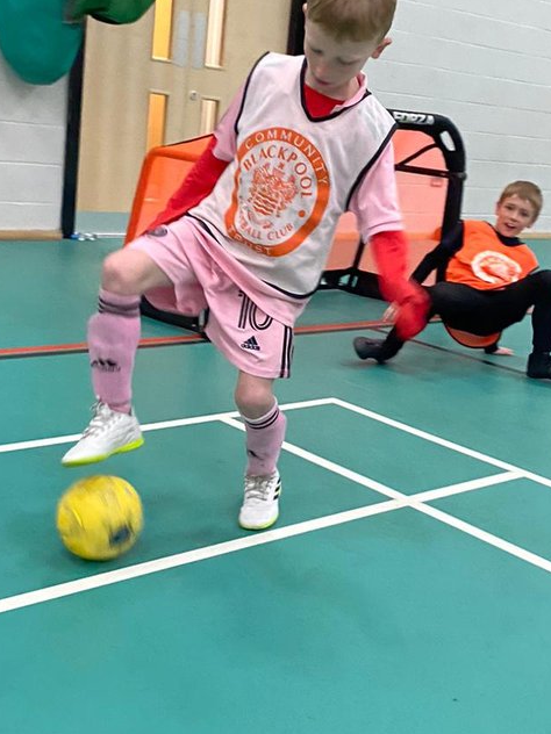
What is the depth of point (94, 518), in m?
2.268
